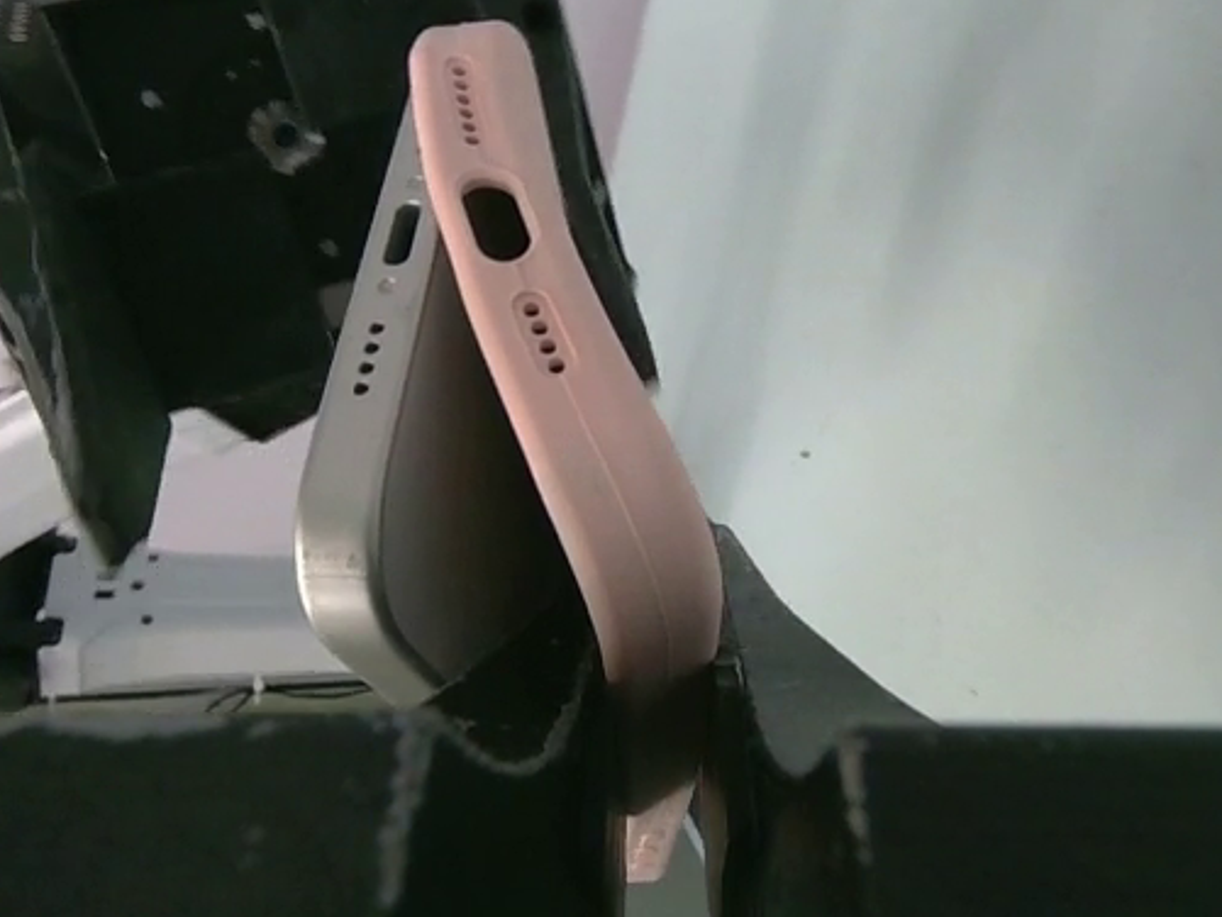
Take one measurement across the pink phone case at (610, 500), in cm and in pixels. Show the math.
Actual span ≈ 9.2 cm
Edges: (469, 26), (693, 779)
Apparent span = √((693 − 469)² + (779 − 26)²) = 786 px
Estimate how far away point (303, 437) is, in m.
0.80
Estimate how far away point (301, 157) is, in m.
0.20
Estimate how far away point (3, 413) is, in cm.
34.1
